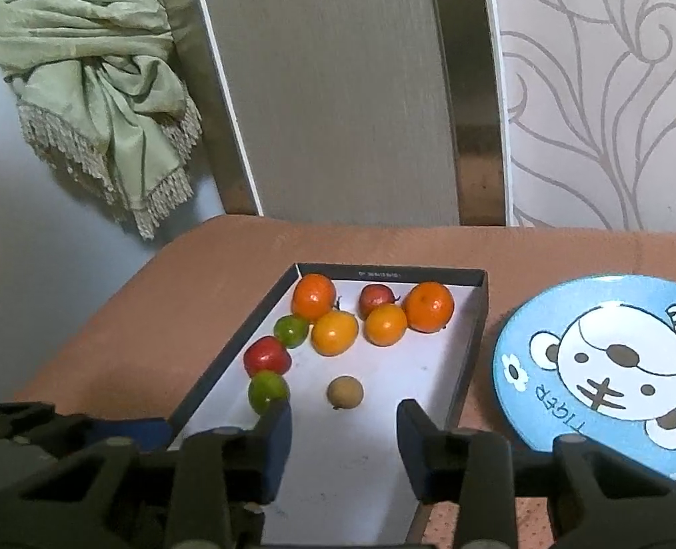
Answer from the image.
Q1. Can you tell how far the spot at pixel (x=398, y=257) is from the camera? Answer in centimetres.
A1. Approx. 50.3cm

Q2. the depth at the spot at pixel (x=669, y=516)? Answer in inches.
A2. Approx. 2.1in

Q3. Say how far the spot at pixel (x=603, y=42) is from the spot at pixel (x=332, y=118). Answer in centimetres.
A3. Approx. 33.6cm

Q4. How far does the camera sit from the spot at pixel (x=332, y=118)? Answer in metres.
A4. Approx. 0.580m

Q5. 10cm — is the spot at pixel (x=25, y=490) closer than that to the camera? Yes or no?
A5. Yes

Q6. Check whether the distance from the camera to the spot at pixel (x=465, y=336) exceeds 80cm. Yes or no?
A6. No

